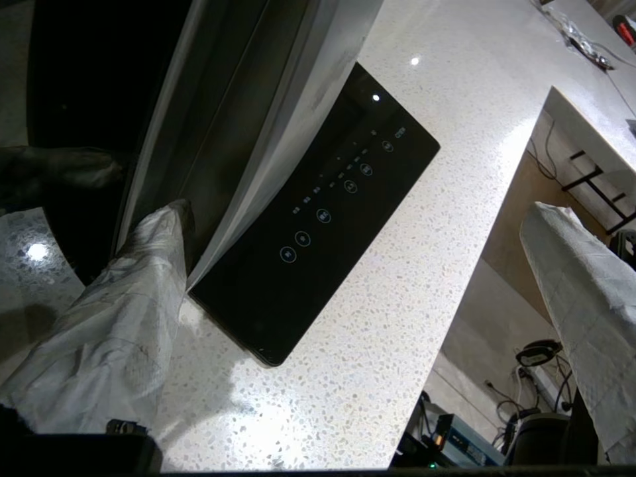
Question: So how far away from us is the spot at (x=330, y=445) in this picture?
A: 26.3cm B: 12.0cm
Answer: A

Question: Checking: how far is the spot at (x=486, y=298) from my camera right now?
A: 928.8cm B: 145.4cm C: 269.7cm D: 500.5cm
Answer: B

Question: From the camera's viewpoint, is the spot at (x=318, y=344) closer in than the spot at (x=595, y=106)?
A: Yes B: No
Answer: A

Question: Can you tell how far the spot at (x=232, y=407) is from the camera?
A: 64.7cm B: 15.1cm C: 39.8cm D: 24.5cm
Answer: D

Question: Does the spot at (x=2, y=246) appear closer to the camera than the spot at (x=368, y=395) in this picture?
A: No B: Yes
Answer: B

Question: Estimate, in the real 3D scene, the distance from the spot at (x=368, y=395) to the spot at (x=232, y=407).
A: 9.5cm B: 14.2cm
Answer: A

Question: How far from the spot at (x=318, y=344) is the spot at (x=595, y=106)?
A: 67.7cm B: 31.5cm C: 14.6cm
Answer: A

